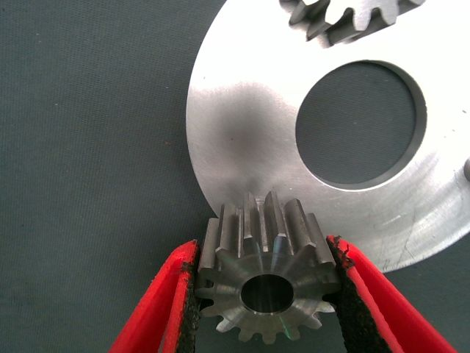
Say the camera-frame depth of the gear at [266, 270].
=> ~77 mm
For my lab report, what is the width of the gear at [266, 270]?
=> ~38 mm
